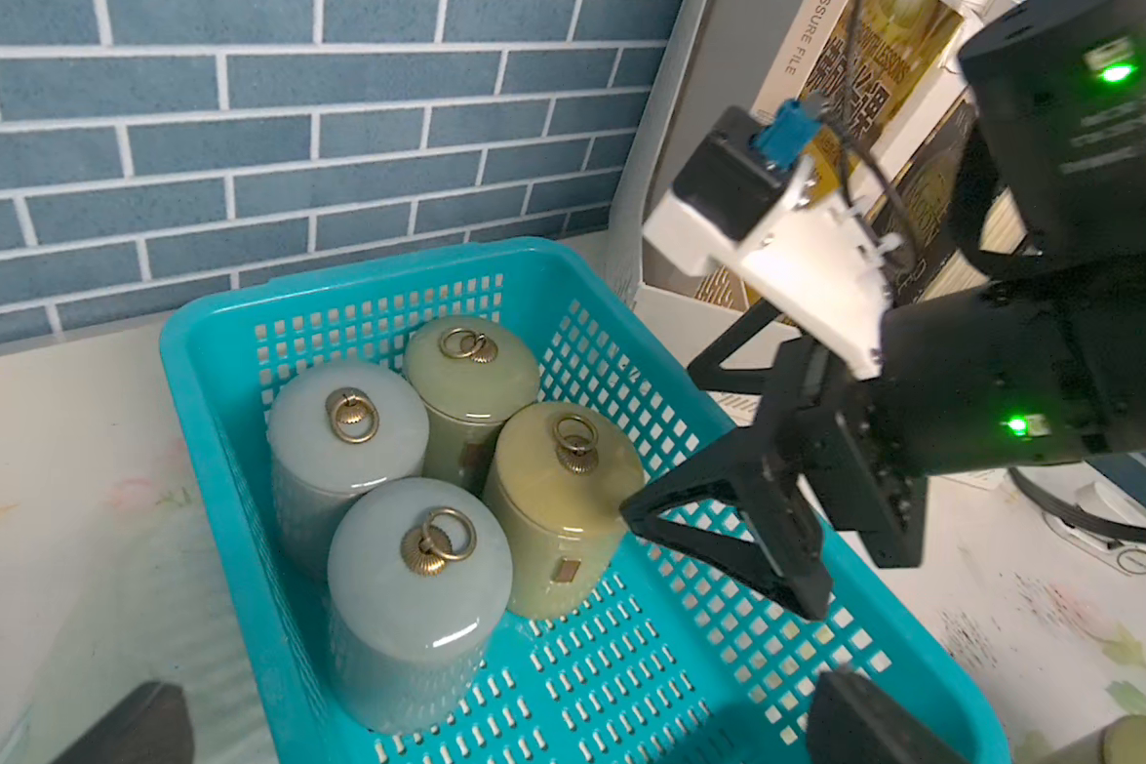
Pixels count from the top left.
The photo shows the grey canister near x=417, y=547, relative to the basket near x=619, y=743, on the left.
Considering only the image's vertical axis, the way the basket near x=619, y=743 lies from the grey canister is down.
